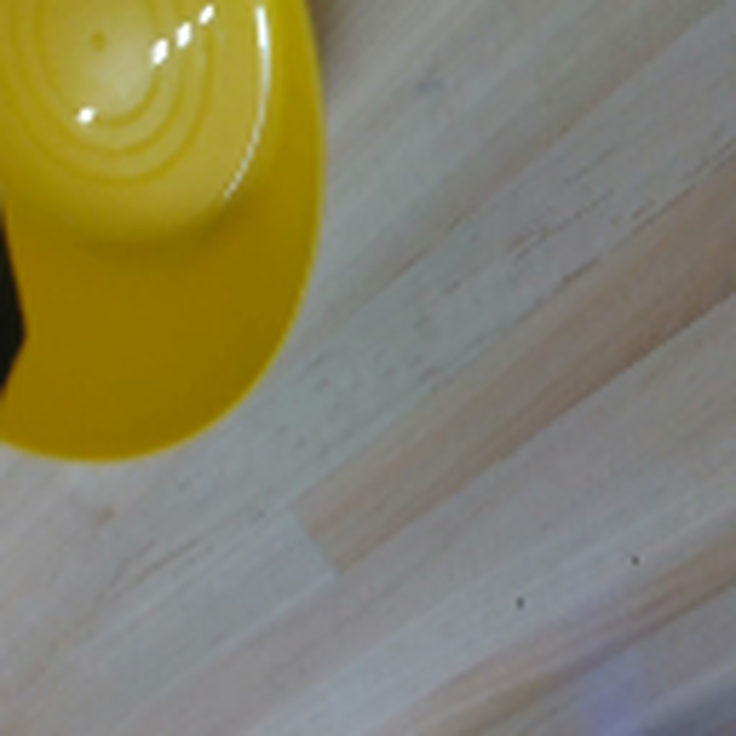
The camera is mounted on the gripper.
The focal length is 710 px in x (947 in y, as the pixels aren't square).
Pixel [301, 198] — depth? 169 mm.
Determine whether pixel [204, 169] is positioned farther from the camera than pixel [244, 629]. No.
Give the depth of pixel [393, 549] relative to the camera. 264 mm.
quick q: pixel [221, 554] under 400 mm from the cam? Yes.
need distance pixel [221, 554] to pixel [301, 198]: 131 mm.
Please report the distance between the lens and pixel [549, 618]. 281 mm.
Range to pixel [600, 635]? 285 mm.
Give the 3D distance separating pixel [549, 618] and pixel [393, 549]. 68 mm.
